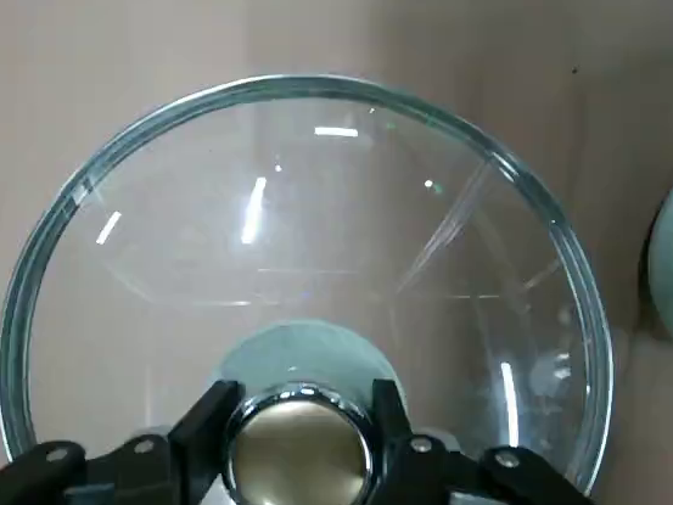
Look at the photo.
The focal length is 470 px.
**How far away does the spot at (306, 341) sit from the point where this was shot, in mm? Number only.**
145

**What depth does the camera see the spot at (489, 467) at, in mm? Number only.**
101

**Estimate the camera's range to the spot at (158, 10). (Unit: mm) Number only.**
357

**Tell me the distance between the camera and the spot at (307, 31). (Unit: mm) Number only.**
361

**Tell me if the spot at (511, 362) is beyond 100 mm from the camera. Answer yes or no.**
yes

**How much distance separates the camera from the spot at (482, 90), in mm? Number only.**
374

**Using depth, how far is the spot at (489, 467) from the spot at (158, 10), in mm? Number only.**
386

